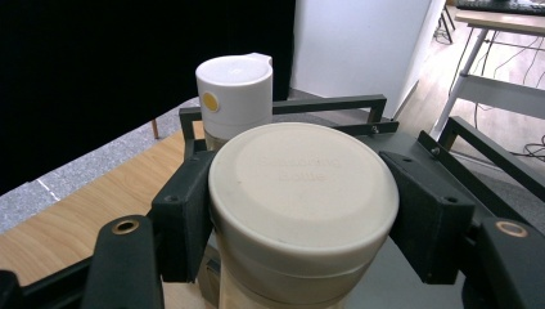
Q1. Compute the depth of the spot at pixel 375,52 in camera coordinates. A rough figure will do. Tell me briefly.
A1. 1.71 meters.

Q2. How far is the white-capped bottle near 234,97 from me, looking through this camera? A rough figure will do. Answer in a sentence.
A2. It's roughly 0.19 meters from the lens.

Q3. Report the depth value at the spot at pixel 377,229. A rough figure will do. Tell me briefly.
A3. Maybe 0.06 meters.

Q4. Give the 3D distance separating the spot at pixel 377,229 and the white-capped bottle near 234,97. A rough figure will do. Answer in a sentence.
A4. That's roughly 0.15 meters.

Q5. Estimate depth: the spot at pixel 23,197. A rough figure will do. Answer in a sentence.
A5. The depth is 1.25 meters.

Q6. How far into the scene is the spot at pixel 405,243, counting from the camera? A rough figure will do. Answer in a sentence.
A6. I'd say 0.08 meters.

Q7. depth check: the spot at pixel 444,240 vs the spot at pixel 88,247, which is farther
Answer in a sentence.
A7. I think the spot at pixel 88,247.

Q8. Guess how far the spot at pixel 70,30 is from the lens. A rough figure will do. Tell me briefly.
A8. 0.92 meters.

